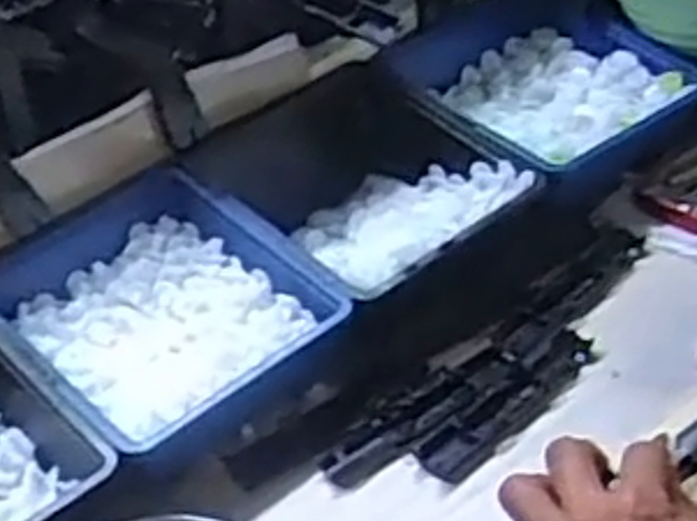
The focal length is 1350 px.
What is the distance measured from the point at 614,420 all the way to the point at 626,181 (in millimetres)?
183

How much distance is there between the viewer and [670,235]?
77.5cm

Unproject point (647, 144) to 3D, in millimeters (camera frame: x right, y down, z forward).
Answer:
(177, -69, 805)

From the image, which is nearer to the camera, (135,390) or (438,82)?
(135,390)

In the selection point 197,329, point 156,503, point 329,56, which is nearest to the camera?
point 156,503

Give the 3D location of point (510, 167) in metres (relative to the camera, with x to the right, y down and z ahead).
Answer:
(0.090, -0.051, 0.752)

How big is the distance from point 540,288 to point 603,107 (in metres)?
0.127

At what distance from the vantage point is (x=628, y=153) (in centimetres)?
79.6

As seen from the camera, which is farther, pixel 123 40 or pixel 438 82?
pixel 438 82

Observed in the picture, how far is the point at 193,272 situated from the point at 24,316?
9.3 centimetres

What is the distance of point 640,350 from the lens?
712mm

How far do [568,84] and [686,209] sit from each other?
11.4 cm

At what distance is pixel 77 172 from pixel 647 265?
0.322m

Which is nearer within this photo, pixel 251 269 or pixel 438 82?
pixel 251 269

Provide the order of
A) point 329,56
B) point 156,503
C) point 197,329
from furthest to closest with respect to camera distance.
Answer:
point 329,56 > point 197,329 > point 156,503

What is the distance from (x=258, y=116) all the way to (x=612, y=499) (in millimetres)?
359

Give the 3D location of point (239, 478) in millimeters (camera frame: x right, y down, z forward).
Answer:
(-54, 107, 670)

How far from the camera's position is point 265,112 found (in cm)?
81.5

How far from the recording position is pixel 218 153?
0.810 m

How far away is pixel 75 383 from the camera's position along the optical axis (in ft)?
2.265

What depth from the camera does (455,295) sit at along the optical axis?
0.767 m

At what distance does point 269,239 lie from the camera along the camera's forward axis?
72.9cm

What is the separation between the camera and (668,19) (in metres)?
0.802
